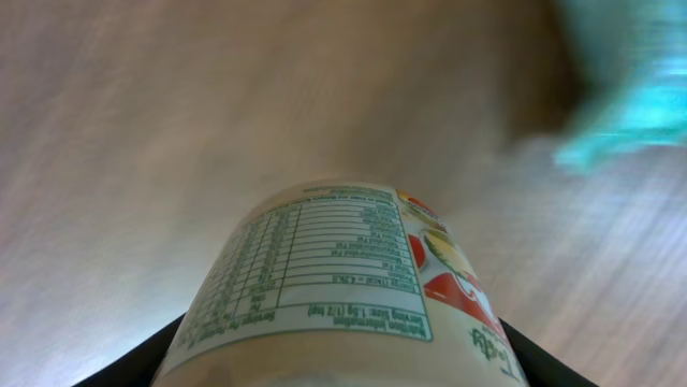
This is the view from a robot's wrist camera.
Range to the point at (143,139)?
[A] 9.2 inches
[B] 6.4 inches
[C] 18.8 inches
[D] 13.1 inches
B

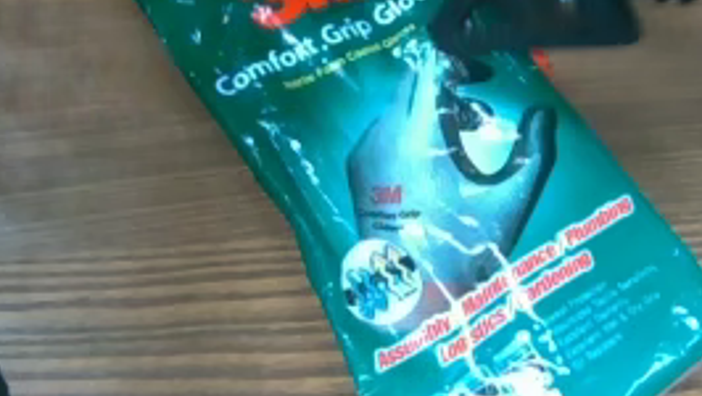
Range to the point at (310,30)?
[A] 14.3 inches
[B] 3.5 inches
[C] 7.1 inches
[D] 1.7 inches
A

